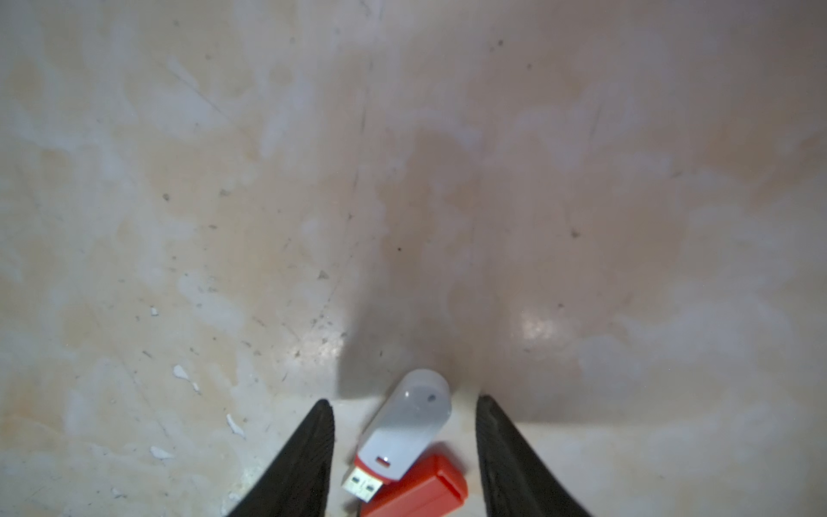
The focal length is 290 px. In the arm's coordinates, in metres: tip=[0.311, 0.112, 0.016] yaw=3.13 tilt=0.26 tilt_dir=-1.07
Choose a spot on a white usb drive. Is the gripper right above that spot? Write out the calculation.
White usb drive: at (413, 427)
Going straight down, the gripper lands at: (407, 405)
Offset right in the image ≈ 0.002 m
Offset up in the image ≈ -0.008 m
Image right, in the arm's axes = (cos(yaw), sin(yaw)) = (cos(3.13), sin(3.13)) = (-1.000, 0.012)
Image up, in the arm's axes = (-sin(yaw), cos(yaw)) = (-0.012, -1.000)
Move = offset right × image right + offset up × image up = 0.002 × (-1.000, 0.012) + (-0.008) × (-0.012, -1.000) = (-0.002, 0.008) m
Goal = tip + move = (0.311, 0.112) + (-0.002, 0.008) = (0.309, 0.120) m
Distance to move = √((-0.002)² + 0.008²) = 0.008 m
Lined up (within 0.02 m)? 0.008 < 0.02, so yes
